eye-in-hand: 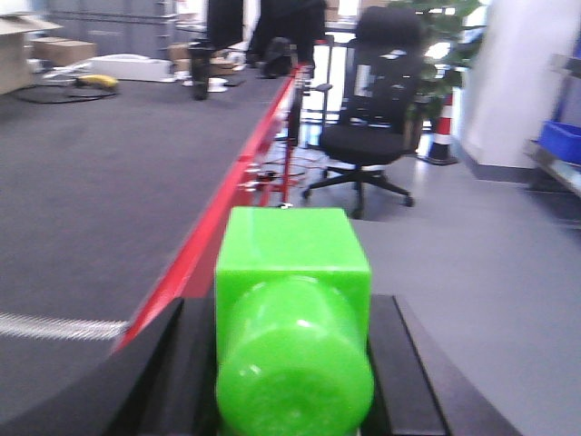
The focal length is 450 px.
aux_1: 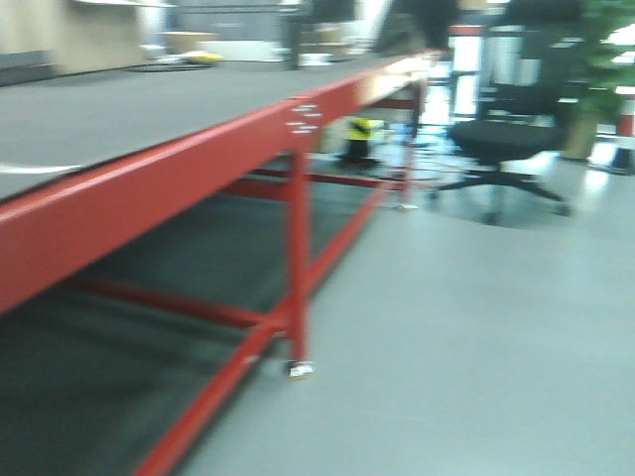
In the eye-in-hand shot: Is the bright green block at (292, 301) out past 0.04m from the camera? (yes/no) yes
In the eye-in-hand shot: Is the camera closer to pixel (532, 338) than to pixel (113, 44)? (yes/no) yes
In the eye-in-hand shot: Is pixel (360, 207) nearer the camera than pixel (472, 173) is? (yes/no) yes
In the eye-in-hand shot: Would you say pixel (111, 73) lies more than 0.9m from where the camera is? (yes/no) yes
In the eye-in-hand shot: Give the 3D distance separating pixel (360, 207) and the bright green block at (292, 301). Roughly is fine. 2.3m
